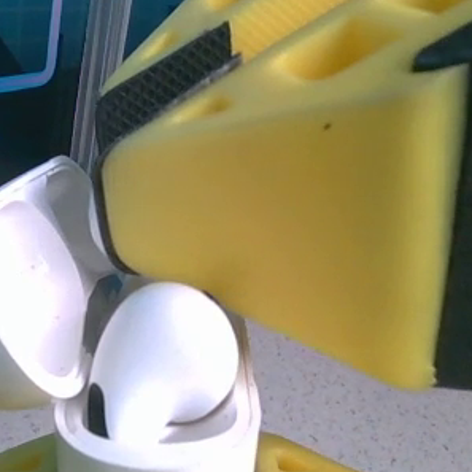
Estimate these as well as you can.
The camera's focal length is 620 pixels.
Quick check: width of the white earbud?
Approximately 15 mm.
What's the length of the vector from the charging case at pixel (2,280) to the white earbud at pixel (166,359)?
Approximately 18 mm.
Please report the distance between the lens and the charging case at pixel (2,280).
Approximately 57 mm.
